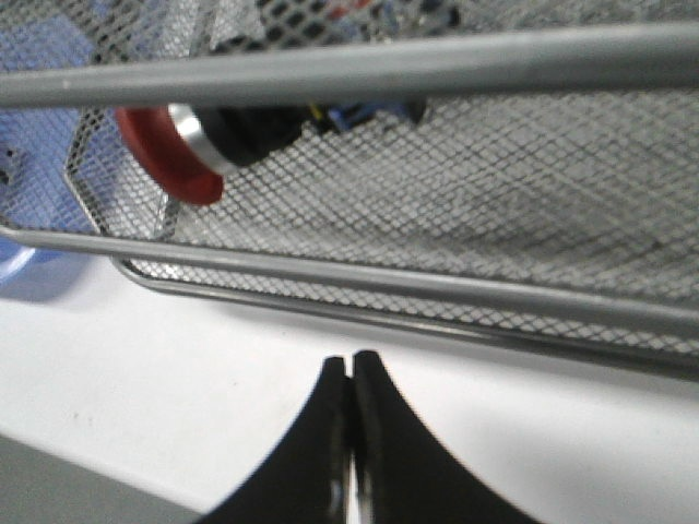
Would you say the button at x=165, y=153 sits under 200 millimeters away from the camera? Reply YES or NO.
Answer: YES
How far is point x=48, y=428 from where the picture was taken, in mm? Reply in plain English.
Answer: From the lens, point x=48, y=428 is about 285 millimeters away.
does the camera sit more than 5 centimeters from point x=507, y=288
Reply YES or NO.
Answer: YES
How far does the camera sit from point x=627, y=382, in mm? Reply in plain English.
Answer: Point x=627, y=382 is at a depth of 184 millimeters.
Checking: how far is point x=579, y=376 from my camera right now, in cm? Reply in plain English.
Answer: Measured from the camera, point x=579, y=376 is 19.1 centimeters away.
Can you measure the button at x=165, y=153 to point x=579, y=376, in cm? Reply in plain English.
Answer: Taking depth into account, the button at x=165, y=153 and point x=579, y=376 are 15.5 centimeters apart.
